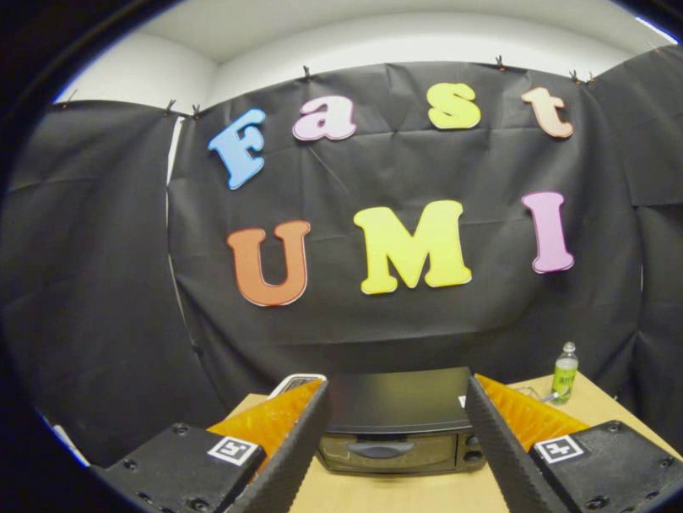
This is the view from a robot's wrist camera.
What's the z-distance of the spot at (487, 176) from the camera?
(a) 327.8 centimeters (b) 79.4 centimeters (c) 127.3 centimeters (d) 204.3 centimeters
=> (b) 79.4 centimeters
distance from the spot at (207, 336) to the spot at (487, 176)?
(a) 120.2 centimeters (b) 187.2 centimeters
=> (a) 120.2 centimeters
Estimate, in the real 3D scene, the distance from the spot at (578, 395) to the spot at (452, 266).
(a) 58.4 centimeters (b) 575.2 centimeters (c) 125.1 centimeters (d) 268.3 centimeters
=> (a) 58.4 centimeters
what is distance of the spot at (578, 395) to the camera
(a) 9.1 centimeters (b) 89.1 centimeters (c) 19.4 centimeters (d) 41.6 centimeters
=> (d) 41.6 centimeters
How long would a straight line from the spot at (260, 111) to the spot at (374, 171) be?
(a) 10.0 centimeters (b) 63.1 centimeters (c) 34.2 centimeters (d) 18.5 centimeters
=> (b) 63.1 centimeters
